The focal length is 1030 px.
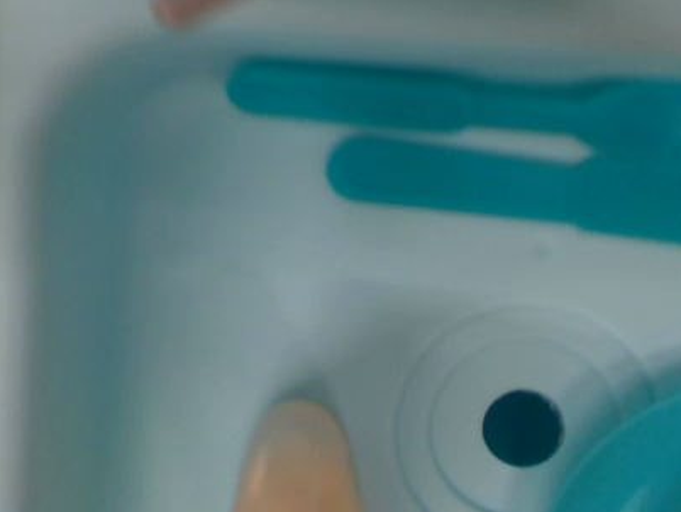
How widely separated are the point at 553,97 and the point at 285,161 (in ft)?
0.191

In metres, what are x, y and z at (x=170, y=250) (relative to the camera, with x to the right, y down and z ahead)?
(-0.038, -0.001, 0.230)

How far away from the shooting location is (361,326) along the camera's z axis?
23.6 centimetres

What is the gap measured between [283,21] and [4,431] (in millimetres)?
83

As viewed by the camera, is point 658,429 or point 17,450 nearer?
point 17,450

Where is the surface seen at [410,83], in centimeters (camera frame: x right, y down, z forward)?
(1.5, -3.6, 21.4)

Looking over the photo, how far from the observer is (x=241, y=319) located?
23.4 cm

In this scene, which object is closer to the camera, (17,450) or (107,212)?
(17,450)

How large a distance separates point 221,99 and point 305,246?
0.038m

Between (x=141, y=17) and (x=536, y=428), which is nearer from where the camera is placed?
(x=141, y=17)

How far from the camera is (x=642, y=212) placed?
0.229m

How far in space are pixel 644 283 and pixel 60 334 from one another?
12.7 centimetres

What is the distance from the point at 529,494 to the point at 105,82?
0.447 feet

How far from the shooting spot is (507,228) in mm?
231

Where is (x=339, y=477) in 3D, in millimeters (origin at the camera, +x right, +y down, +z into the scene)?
(0, 44, 208)

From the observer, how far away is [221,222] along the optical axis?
230 millimetres

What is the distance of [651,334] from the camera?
0.237 metres

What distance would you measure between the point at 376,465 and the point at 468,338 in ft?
0.120

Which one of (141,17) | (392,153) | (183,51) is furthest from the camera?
(392,153)

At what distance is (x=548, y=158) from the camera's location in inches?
8.91

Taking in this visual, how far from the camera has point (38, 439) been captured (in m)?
0.183

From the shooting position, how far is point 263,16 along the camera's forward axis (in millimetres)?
163

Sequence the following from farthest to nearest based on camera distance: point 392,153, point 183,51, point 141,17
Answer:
point 392,153, point 183,51, point 141,17
